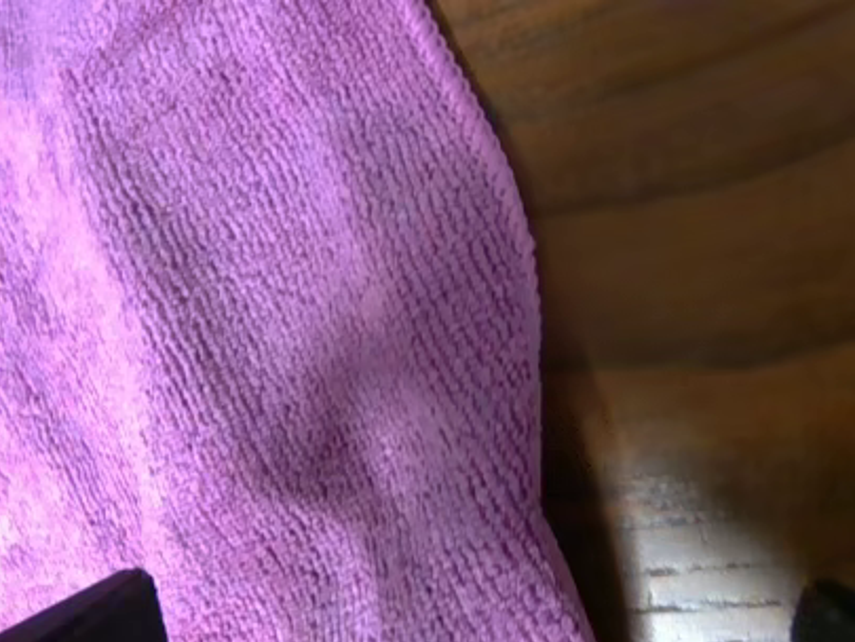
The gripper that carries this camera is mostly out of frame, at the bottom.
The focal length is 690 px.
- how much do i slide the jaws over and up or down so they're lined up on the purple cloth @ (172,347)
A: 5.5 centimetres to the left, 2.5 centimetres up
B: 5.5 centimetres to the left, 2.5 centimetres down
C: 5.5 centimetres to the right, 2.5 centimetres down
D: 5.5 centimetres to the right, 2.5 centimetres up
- A
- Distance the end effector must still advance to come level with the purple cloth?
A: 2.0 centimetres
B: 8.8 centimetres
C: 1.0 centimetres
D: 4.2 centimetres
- D
